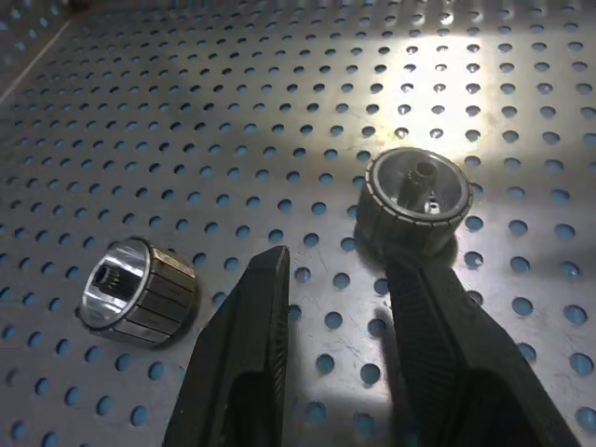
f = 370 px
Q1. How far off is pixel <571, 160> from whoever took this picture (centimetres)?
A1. around 13.6 cm

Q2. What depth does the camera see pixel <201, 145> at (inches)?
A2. around 7.2 in

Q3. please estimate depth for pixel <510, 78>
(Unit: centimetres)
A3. around 16.4 cm

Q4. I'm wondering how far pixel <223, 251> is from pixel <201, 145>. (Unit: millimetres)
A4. around 65 mm

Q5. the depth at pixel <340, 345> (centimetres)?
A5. around 11.8 cm

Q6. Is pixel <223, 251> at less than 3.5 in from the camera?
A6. no

